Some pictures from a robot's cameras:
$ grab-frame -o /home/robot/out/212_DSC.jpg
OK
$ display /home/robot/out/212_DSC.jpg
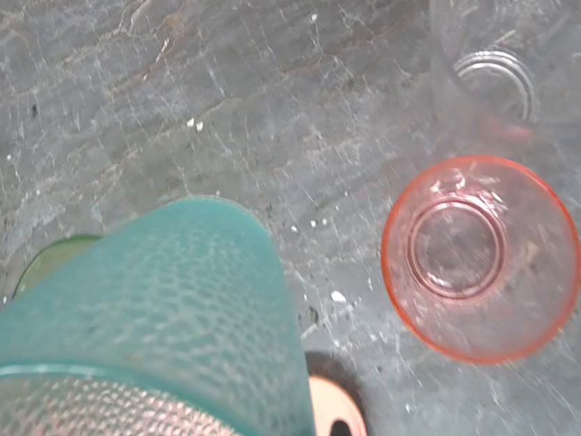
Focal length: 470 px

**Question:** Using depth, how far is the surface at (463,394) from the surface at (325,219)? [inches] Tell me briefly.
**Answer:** Best guess: 5.1 inches.

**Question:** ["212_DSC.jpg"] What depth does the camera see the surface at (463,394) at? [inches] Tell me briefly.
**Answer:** About 11.4 inches from the camera.

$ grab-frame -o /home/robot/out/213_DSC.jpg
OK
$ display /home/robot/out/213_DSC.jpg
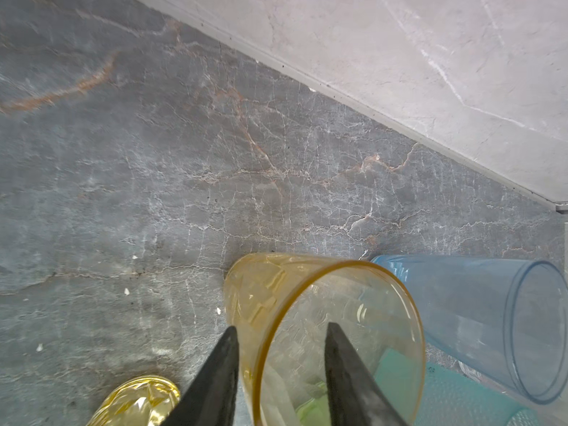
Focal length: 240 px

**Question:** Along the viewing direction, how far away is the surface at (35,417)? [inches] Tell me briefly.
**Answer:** 6.6 inches from the camera.

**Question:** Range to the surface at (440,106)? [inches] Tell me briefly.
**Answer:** Around 11.4 inches.

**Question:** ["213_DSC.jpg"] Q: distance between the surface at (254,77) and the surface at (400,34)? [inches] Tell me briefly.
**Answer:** Straight line: 5.4 inches.

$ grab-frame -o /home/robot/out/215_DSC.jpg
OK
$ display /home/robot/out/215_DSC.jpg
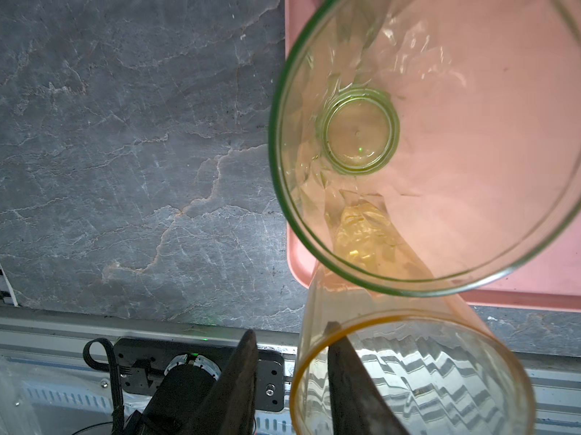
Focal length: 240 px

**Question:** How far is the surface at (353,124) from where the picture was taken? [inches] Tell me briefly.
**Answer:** 7.5 inches, roughly.

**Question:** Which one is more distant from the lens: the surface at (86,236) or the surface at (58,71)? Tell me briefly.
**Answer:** That would be the surface at (86,236).

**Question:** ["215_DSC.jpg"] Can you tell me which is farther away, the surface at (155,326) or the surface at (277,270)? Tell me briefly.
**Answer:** That would be the surface at (155,326).

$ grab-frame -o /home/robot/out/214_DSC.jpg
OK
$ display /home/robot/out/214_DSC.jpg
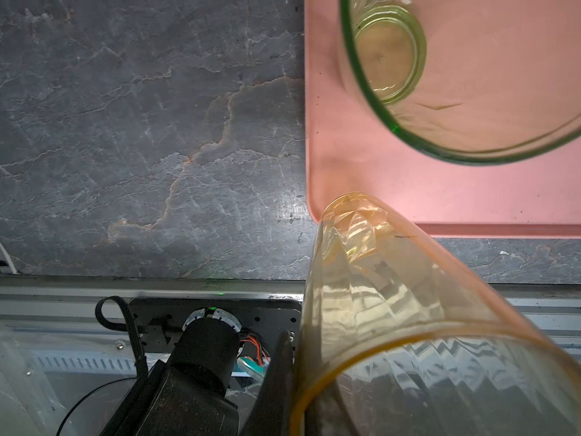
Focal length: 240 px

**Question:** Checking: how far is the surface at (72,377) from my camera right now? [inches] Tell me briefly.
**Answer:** Close to 13.9 inches.

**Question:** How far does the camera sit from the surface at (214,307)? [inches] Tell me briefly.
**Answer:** 10.9 inches or so.

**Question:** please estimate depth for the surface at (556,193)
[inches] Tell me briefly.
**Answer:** I'd estimate 7.9 inches.

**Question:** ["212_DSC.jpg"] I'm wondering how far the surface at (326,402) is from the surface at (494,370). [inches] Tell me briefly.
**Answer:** I'd say 4.1 inches.

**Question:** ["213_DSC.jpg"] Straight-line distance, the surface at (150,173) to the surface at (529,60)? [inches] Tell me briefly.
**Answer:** I get 13.4 inches.

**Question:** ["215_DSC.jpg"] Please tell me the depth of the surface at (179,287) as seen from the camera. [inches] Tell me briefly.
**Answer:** 10.4 inches.

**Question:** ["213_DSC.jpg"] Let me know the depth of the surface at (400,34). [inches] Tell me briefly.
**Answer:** Estimated at 8.3 inches.

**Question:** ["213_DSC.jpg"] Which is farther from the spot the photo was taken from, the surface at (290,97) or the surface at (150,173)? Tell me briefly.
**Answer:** The surface at (290,97), it's more distant.

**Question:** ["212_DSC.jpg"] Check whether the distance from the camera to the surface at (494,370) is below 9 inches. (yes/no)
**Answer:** No.

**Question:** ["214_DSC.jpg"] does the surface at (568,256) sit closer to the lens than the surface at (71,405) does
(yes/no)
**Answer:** Yes.

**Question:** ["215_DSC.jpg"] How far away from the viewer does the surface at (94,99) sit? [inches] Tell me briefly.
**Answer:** Somewhere near 8.4 inches.

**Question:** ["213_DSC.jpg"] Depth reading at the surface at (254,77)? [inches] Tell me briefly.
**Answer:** 9.3 inches from the camera.

